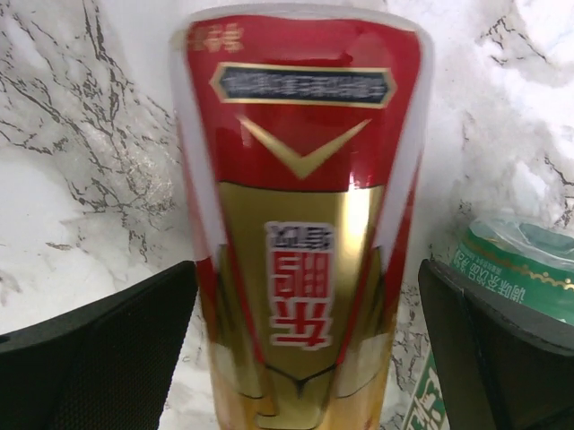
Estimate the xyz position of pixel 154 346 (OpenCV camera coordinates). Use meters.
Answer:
(-0.038, 0.038, 0.115)

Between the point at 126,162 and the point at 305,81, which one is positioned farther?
the point at 126,162

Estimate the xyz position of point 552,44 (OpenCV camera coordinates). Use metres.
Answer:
(0.107, -0.069, 0.147)

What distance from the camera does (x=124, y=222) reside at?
0.540 feet

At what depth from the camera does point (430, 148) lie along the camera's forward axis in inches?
6.26

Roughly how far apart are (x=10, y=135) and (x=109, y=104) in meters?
0.04

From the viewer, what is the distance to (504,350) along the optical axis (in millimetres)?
77

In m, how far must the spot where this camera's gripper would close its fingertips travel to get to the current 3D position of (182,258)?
0.06

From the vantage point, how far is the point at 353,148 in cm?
9.5

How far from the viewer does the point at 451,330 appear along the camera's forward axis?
4.29 inches

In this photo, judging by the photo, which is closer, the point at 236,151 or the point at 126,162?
the point at 236,151

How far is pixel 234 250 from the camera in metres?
0.11

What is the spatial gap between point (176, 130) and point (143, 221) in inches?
1.58

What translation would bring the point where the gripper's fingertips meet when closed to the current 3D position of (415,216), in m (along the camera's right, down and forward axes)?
(0.049, -0.020, 0.020)

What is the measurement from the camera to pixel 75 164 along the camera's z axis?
157 mm

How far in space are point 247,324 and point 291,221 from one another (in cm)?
3.4

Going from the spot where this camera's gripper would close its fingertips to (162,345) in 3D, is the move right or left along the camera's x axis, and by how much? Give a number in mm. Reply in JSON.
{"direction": "left", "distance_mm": 45}

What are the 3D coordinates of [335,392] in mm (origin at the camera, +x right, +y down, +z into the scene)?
(15, 55, 117)

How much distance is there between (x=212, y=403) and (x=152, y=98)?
14.5cm

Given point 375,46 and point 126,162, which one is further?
point 126,162

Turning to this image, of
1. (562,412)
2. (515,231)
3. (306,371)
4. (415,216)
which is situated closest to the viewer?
(562,412)

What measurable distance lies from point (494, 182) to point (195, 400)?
177 millimetres

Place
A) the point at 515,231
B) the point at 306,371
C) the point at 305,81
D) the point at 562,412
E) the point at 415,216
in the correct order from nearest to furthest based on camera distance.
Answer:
the point at 562,412 → the point at 305,81 → the point at 306,371 → the point at 515,231 → the point at 415,216

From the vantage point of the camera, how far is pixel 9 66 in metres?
0.14

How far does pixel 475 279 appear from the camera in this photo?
0.13 meters

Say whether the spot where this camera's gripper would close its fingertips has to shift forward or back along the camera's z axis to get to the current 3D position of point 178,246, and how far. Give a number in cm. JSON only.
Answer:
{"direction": "forward", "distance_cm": 2.0}

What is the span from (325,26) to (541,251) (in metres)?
0.10
